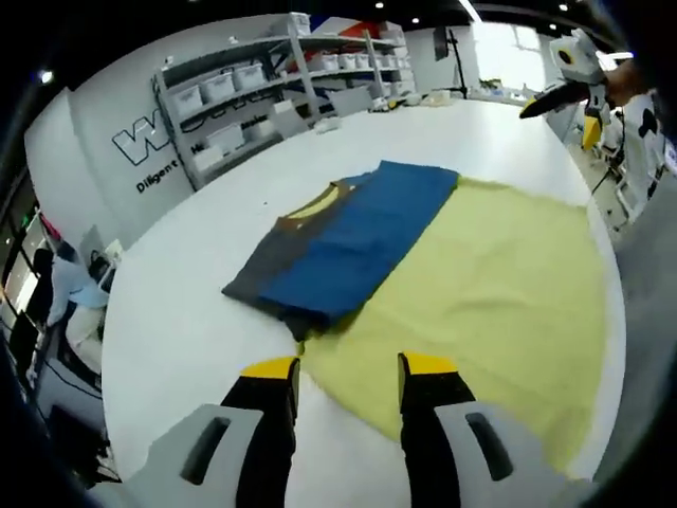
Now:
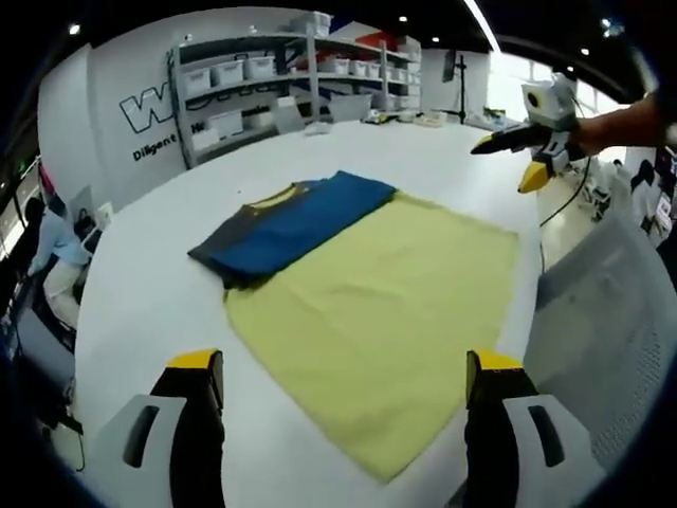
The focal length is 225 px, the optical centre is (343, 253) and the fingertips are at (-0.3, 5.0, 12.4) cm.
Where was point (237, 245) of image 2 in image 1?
[289, 270]
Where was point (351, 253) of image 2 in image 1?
[449, 258]
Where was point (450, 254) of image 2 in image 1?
[542, 241]
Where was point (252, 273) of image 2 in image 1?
[332, 311]
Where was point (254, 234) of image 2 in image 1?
[308, 252]
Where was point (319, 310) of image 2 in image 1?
[446, 344]
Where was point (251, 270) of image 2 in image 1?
[328, 307]
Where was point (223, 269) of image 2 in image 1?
[285, 311]
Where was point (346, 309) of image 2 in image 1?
[476, 334]
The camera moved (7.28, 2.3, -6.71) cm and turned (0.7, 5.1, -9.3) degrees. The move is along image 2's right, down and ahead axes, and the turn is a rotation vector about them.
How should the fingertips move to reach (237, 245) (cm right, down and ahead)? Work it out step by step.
Match in image 1: (289, 270)
Lens distortion: too large to triangulate
Estimated depth ~ 30.2 cm
Right of the camera ~ -15.4 cm
Down from the camera ~ -1.2 cm
From the fingertips = (right, down, depth) - fingertips = (-15.4, -1.2, 30.2) - (-0.3, 5.0, 12.4) = (-15.1, -6.2, 17.8) cm
Between the fingers? no
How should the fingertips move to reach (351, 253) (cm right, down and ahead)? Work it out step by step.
Match in image 1: (449, 258)
Lens distortion: too large to triangulate
Estimated depth ~ 28.4 cm
Right of the camera = (x - centre x) * depth / focal length = (351 - 343) * 28.4 / 225 = 1.0 cm
Down from the camera = (y - centre y) * depth / focal length = (253 - 253) * 28.4 / 225 = 0.0 cm
From the fingertips = (right, down, depth) - fingertips = (1.0, 0.0, 28.4) - (-0.3, 5.0, 12.4) = (1.3, -5.0, 16.0) cm
Between the fingers? no
